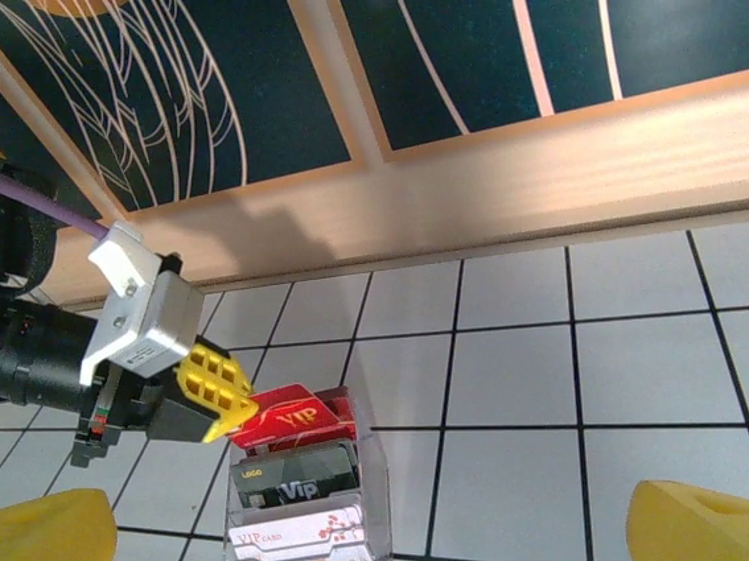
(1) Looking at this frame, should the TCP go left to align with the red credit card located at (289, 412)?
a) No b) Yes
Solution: b
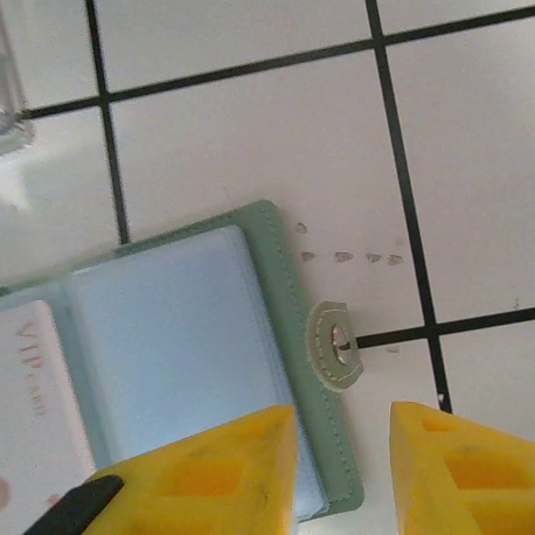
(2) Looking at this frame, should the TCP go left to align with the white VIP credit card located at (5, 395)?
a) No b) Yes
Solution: b
